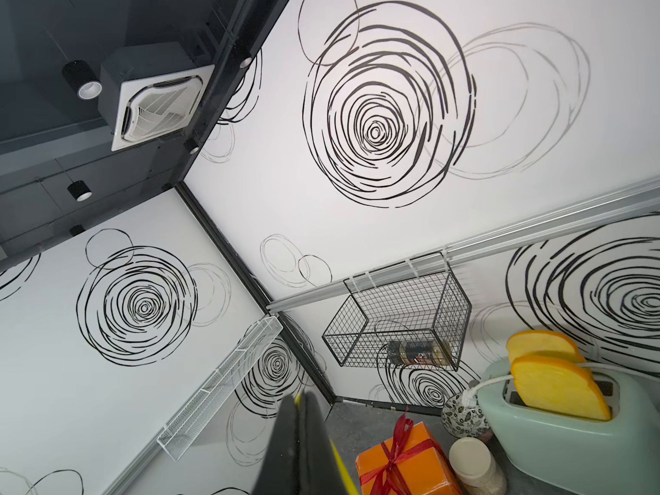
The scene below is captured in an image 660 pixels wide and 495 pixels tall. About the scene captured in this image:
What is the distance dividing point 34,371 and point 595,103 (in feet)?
3.712

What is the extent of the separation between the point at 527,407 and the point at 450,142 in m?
0.445

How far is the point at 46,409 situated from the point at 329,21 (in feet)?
3.190

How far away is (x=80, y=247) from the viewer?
0.711m

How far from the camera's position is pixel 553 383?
19.37 inches

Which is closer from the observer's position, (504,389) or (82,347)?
(504,389)

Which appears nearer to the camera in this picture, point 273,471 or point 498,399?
point 273,471

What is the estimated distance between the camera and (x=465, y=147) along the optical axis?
49.1cm

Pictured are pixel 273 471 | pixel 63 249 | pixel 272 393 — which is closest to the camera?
pixel 273 471

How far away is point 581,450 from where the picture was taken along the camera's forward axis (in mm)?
478

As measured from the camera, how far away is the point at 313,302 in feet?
3.096

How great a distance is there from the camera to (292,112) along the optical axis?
1.979 ft

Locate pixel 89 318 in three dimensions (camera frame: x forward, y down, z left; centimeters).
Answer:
(68.6, 17.6, 64.0)

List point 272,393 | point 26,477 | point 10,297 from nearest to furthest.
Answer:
point 26,477 < point 10,297 < point 272,393

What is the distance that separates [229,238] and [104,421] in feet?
1.921

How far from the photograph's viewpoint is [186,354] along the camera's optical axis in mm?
823

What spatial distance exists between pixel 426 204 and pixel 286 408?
1.775 feet

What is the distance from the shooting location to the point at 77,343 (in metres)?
0.655

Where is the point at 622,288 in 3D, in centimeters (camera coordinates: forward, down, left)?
(49.7, 5.8, -44.9)

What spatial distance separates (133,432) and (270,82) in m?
0.875

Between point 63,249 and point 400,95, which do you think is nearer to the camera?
point 400,95

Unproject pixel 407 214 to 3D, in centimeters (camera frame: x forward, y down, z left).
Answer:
(60.2, -6.4, -15.4)

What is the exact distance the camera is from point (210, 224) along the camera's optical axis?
0.967 metres
